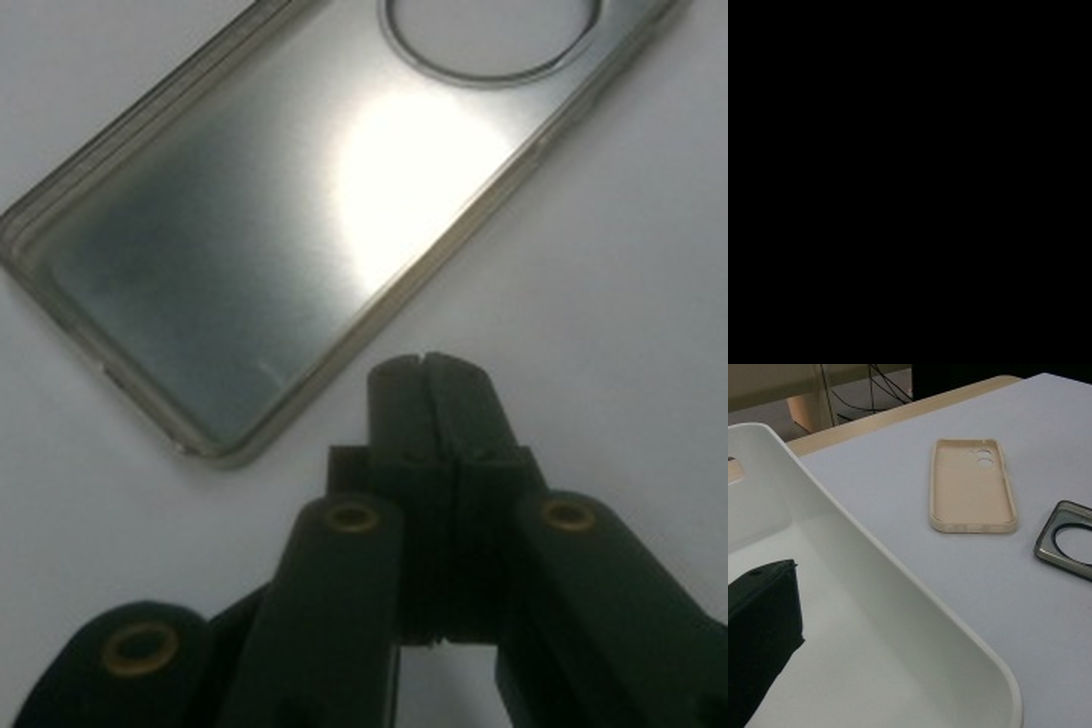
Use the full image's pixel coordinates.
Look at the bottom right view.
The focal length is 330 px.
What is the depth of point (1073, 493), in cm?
34.7
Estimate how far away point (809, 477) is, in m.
0.198
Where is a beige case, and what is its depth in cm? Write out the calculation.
Pixel: (973, 485)
Edge pixels: (930, 486), (1009, 486)
Span in the image = 1009 - 930 = 79 px
True span ~ 8.5 cm
Depth = focal length * true span / span in the image = 330 * 8.5 / 79 = 35.5 cm
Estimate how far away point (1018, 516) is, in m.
0.321
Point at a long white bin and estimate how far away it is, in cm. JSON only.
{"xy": [913, 584], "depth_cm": 13.9}
